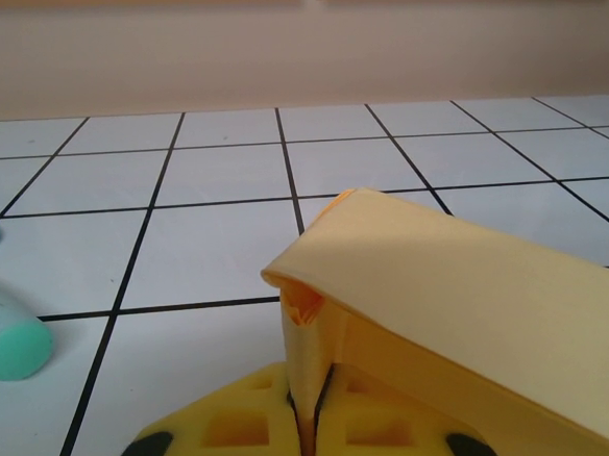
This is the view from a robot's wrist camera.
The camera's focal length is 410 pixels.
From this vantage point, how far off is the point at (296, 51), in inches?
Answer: 18.1 inches
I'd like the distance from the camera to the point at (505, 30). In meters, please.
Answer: 0.474 meters
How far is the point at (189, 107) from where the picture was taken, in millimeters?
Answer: 472 millimeters
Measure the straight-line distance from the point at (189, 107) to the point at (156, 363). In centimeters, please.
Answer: 36.1 centimeters
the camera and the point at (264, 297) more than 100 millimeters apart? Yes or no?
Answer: Yes
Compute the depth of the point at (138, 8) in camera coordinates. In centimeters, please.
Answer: 42.2 centimeters
